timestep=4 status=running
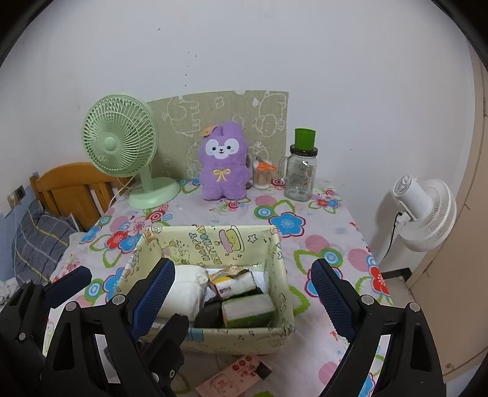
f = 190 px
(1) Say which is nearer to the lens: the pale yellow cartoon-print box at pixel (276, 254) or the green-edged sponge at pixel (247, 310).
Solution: green-edged sponge
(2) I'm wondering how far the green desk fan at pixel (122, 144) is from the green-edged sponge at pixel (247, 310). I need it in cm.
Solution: 40
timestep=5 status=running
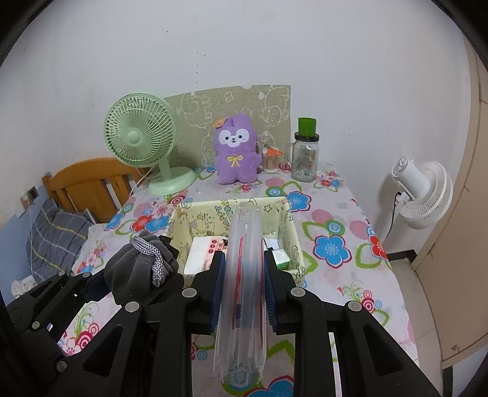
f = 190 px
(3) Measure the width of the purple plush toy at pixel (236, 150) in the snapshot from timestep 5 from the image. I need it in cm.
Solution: 12
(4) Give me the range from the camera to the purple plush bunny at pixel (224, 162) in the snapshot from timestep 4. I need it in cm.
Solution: 47
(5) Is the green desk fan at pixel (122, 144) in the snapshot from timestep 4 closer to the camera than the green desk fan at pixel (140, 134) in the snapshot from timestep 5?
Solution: Yes.
